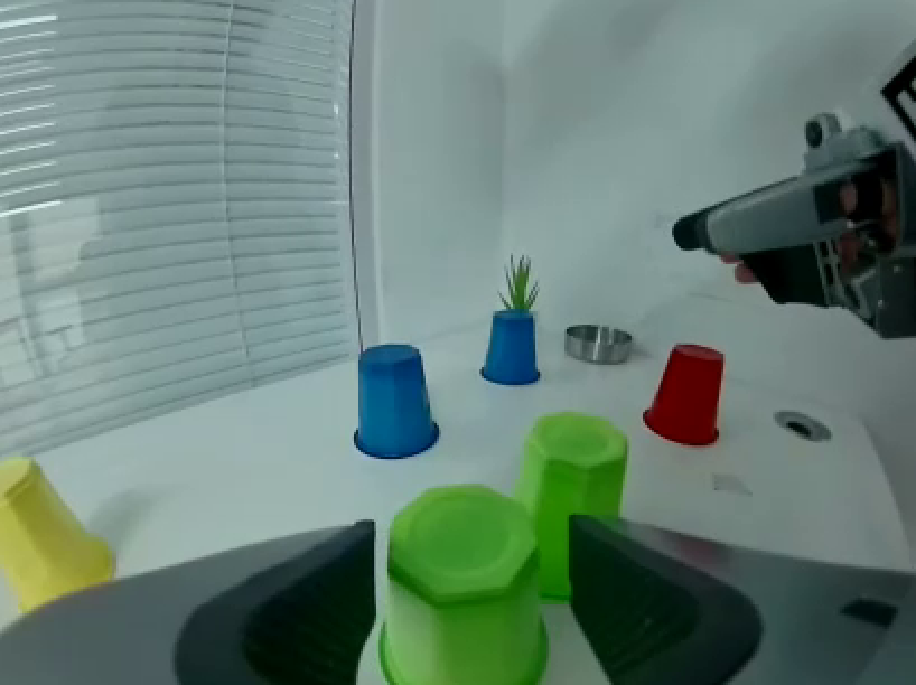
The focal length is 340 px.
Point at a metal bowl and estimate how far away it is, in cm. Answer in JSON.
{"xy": [587, 348], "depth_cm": 46.6}
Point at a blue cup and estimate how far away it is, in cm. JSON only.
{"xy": [393, 424], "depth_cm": 25.9}
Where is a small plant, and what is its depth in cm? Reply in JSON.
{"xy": [522, 292], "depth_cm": 53.2}
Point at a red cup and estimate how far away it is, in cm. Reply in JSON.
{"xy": [681, 415], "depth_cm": 26.9}
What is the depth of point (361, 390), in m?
0.262
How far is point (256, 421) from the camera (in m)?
0.306
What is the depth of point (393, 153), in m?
0.437
